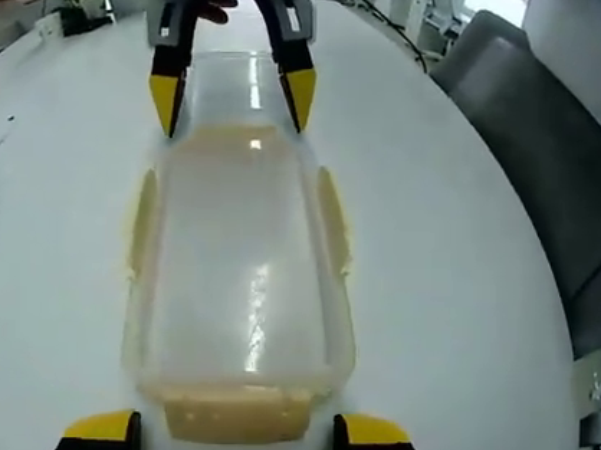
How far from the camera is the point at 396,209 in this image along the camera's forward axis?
20.9 centimetres

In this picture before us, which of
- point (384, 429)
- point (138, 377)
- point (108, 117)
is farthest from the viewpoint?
point (108, 117)

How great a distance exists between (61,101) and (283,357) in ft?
1.219

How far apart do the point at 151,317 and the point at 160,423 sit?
0.179 ft

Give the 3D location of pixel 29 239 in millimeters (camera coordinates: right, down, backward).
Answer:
(-183, 1, -148)

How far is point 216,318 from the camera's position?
0.459 feet

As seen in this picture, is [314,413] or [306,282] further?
[306,282]

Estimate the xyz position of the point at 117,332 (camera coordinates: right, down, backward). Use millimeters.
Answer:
(-92, 53, -126)

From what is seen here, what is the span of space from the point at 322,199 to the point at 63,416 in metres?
0.200

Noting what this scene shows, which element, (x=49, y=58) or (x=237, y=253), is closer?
(x=237, y=253)

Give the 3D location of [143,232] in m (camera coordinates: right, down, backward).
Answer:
(-0.092, 0.002, -0.163)

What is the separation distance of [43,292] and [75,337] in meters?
0.041

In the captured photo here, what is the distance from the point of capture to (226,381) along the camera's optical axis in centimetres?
12.0

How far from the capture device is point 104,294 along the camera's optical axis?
137 millimetres

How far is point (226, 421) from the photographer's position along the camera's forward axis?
0.103 metres

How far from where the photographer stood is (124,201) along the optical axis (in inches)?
6.97

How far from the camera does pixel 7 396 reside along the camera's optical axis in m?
0.086

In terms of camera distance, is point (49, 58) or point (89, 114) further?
point (49, 58)

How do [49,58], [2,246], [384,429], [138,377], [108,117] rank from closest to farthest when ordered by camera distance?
[384,429] → [138,377] → [2,246] → [108,117] → [49,58]

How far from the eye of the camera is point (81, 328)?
12.3 centimetres

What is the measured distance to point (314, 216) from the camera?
19.0 cm

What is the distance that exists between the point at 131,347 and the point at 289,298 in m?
0.085

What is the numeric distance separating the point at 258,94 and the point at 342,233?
6.89 inches
